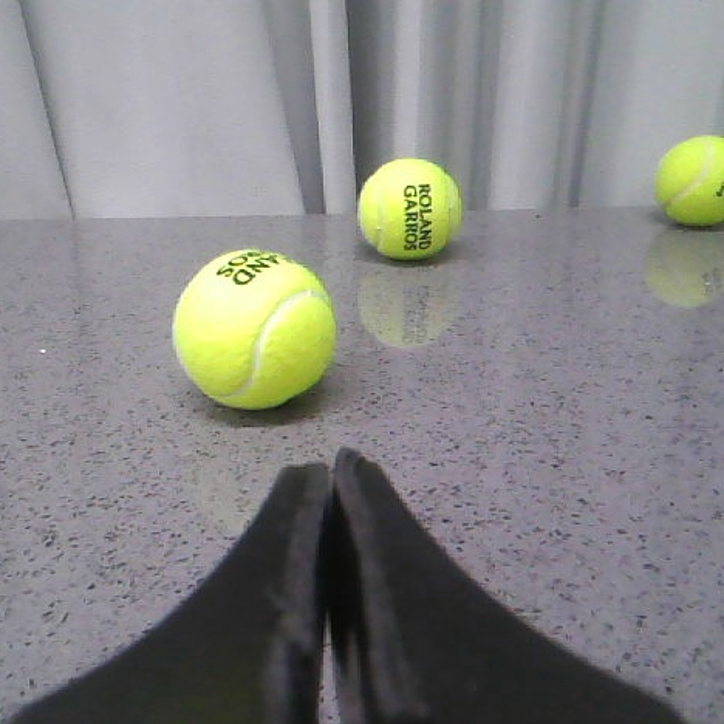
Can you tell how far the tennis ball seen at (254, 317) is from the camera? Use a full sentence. Looking through the camera, the tennis ball seen at (254, 317) is about 295 mm away.
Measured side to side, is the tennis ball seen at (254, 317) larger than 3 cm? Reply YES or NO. YES
